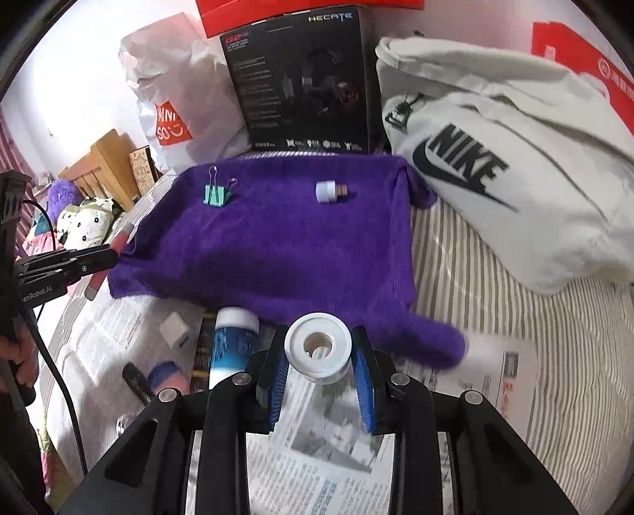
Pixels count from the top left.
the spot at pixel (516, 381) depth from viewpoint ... 123 mm
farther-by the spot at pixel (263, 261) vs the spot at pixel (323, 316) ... 139 mm
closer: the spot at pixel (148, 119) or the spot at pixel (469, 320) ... the spot at pixel (469, 320)
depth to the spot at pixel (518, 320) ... 162 mm
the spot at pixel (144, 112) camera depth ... 320 mm
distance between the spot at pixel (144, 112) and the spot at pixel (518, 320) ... 628 mm
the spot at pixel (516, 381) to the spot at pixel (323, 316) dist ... 165 mm
